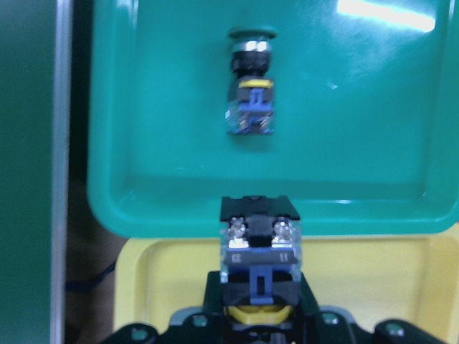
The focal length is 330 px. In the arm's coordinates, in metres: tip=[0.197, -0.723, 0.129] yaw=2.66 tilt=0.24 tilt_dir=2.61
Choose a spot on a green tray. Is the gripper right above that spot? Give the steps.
Green tray: pixel (361, 152)
Going straight down, the gripper lands at: (256, 294)
Gap right in the image ≈ 0.140 m
Gap up in the image ≈ 0.060 m
Image right, in the arm's axes = (cos(yaw), sin(yaw)) = (cos(2.66), sin(2.66)) = (-0.886, 0.463)
Image up, in the arm's axes = (-sin(yaw), cos(yaw)) = (-0.463, -0.886)
Move = gap right × image right + gap up × image up = 0.140 × (-0.886, 0.463) + 0.060 × (-0.463, -0.886) = (-0.152, 0.012) m
New position = tip + move = (0.197, -0.723) + (-0.152, 0.012) = (0.045, -0.711) m
Length of the move = √((-0.152)² + 0.012²) = 0.152 m
Lined up (within 0.02 m)? 0.152 ≥ 0.02, so no
